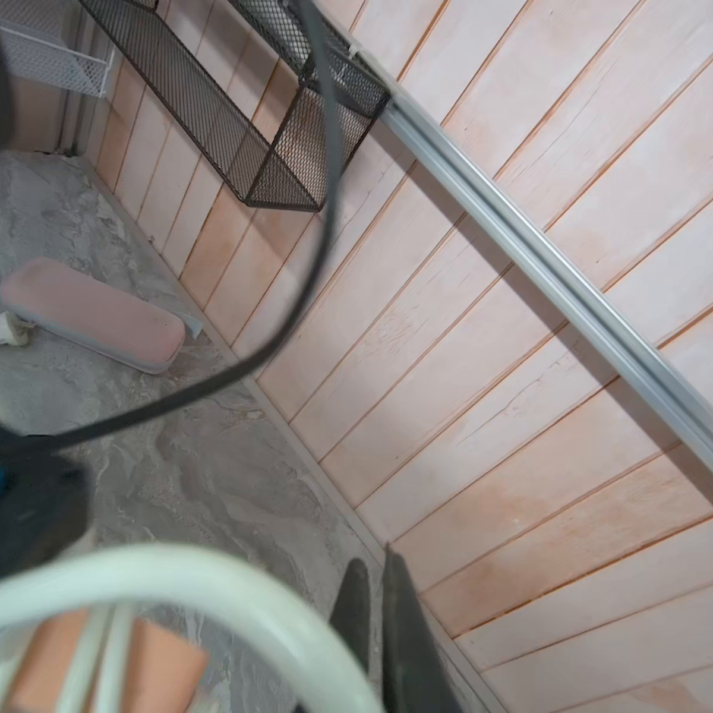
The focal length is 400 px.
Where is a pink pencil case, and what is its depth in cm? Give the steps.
Location: (51, 295)
Edge pixels: (78, 343), (105, 284)
Span in pixels = √((105 - 78)² + (343 - 284)²) = 65 px
True span ≈ 7.1 cm
Distance from the camera = focal length · true span / span in pixels = 400 · 7.1 / 65 = 43.7 cm
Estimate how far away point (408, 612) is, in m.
0.073
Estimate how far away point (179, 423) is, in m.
0.458
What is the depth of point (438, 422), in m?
0.479
